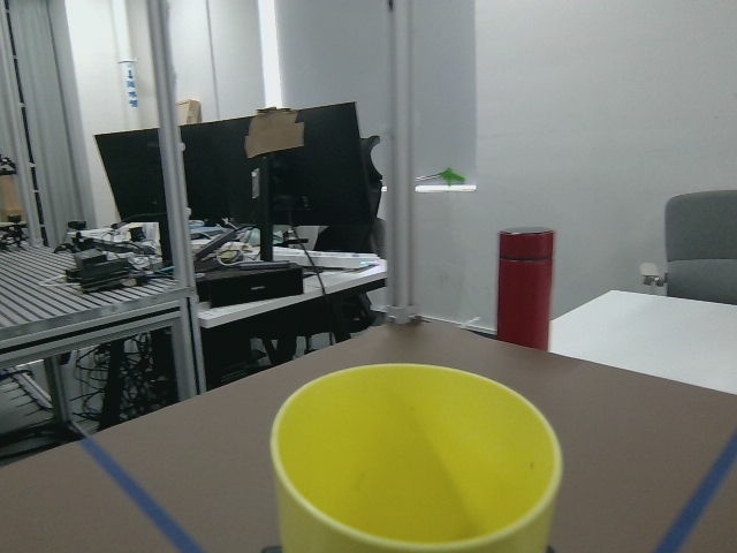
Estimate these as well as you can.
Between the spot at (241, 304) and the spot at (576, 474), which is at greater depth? The spot at (241, 304).
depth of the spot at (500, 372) 0.556 metres.
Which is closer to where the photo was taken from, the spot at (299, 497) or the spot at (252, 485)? The spot at (299, 497).
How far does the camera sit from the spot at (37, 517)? 0.354 metres.
